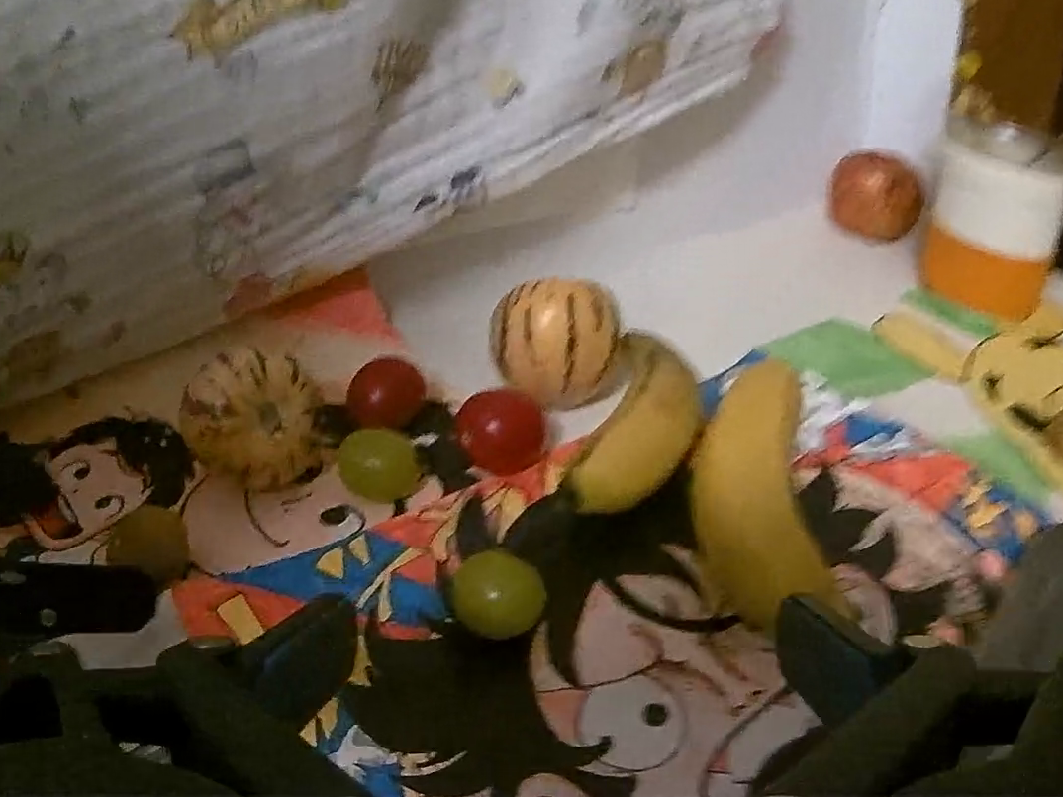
Which way would a fan aimed from the reddish fruit @ 501,428 at the orange-and-white jar push the air, right or left as seen by the camera? Answer: right
Numbering the items starting from the image's left edge, which gets number 1, the reddish fruit @ 501,428 or the orange-and-white jar? Answer: the reddish fruit
The printed cloth @ 139,40 would fall on which page of a book spread, right or left, if the image is printed mirrored? Answer: right
Would a sleeve tailored to the orange-and-white jar be too loose on the reddish fruit @ 501,428? Answer: yes
